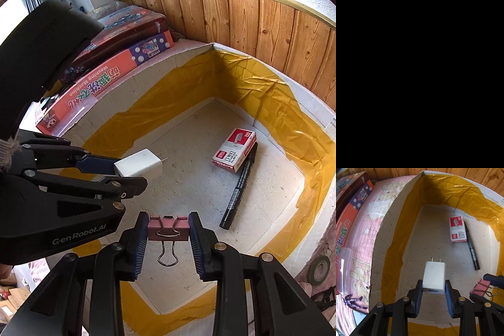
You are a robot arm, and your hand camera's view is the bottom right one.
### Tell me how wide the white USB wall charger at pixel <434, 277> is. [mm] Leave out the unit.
27

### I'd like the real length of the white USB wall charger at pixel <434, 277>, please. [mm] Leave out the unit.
42

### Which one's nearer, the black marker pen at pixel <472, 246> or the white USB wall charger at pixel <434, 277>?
white USB wall charger

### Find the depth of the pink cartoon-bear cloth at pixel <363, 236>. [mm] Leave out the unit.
194

